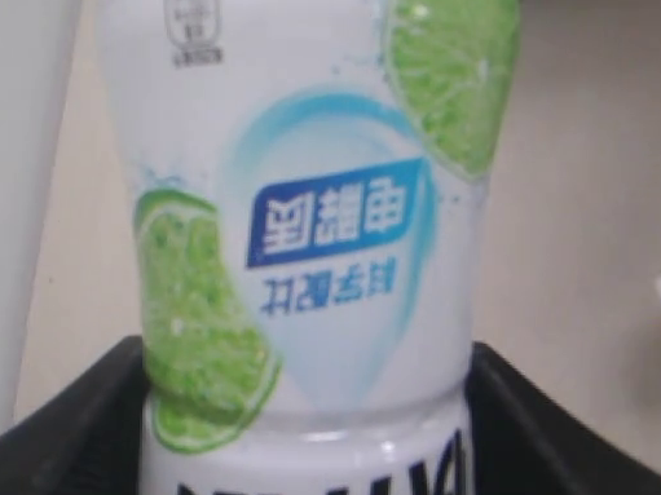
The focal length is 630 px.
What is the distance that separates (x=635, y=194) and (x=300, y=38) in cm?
23.5

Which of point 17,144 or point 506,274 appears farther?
point 17,144

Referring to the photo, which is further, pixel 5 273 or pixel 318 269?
pixel 5 273

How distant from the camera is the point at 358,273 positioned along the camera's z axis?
85 millimetres

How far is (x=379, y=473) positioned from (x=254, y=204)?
3.9cm

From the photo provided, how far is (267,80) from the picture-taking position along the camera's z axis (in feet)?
0.262

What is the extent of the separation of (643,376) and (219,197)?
0.823ft

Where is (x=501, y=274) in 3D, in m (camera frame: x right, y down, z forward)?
(0.078, 0.012, 0.295)

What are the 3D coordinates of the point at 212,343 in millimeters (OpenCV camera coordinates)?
(-16, 13, 84)

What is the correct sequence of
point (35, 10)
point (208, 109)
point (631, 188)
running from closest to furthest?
point (208, 109), point (631, 188), point (35, 10)

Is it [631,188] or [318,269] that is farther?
[631,188]

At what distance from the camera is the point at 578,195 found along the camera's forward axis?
0.923 ft

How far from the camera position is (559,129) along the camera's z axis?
28.2 centimetres

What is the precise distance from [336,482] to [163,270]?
36mm

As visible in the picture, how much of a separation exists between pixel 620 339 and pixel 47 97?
0.341m

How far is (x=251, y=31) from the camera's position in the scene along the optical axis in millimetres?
79

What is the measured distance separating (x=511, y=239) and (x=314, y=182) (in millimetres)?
226

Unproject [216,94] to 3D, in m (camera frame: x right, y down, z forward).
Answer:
(-0.015, -0.020, 0.081)

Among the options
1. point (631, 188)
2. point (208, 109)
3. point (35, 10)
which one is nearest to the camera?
point (208, 109)

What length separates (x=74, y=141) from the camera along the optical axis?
379 millimetres

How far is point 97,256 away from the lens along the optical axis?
0.377 metres

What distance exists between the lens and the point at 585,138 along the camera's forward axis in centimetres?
27.9

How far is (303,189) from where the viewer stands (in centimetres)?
8.2
